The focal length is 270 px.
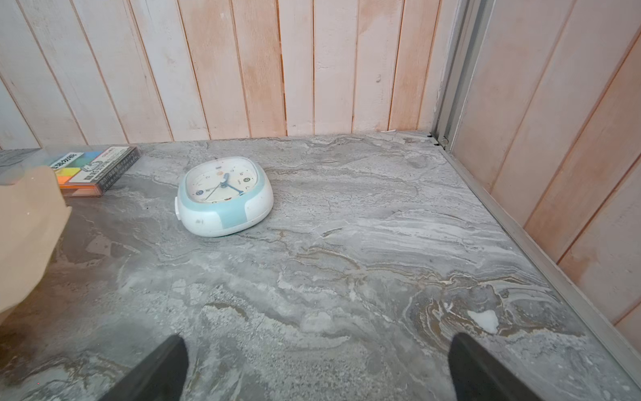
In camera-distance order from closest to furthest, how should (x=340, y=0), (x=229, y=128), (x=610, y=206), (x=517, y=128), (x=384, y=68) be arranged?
(x=610, y=206) < (x=517, y=128) < (x=340, y=0) < (x=384, y=68) < (x=229, y=128)

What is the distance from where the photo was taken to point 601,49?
0.840ft

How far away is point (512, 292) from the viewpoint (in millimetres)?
231

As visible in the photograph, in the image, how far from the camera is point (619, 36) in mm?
242

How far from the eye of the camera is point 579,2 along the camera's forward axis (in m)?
0.271

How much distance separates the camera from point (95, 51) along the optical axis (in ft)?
1.285

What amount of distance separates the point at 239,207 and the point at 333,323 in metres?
0.133

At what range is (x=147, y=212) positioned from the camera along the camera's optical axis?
1.016 feet

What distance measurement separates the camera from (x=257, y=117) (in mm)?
468

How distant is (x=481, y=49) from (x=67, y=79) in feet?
2.069

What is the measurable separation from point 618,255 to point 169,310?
399 millimetres

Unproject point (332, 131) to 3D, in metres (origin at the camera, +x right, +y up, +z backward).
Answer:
(0.019, 0.118, -0.493)

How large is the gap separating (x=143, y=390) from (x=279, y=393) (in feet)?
0.425

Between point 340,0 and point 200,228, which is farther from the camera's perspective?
point 340,0

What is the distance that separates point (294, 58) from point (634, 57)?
0.375 m

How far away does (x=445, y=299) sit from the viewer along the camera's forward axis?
0.743 ft

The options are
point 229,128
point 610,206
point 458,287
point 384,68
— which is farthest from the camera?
point 229,128

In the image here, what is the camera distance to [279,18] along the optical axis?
391mm

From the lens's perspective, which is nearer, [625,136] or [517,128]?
[625,136]

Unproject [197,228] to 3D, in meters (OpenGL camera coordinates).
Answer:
(-0.119, -0.025, -0.262)

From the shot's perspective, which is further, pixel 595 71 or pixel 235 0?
pixel 235 0

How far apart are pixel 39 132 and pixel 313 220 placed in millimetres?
503

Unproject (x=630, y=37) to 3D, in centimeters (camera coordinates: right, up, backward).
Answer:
(26.6, 13.1, -23.5)
